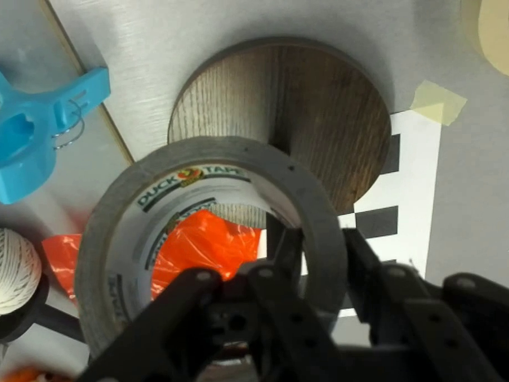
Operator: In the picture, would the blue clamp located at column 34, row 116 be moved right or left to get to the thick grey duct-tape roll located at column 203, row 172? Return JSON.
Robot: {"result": "right"}
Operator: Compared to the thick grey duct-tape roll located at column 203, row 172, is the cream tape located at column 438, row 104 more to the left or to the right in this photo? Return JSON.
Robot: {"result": "right"}
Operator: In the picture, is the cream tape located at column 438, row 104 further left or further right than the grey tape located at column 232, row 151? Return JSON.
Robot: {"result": "right"}
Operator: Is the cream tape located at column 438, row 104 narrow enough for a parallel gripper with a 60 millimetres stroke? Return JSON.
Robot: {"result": true}
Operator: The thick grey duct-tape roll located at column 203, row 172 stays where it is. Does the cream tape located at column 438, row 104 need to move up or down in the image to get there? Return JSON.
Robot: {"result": "down"}
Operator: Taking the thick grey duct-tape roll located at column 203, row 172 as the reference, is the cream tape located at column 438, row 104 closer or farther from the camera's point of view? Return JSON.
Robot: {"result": "farther"}
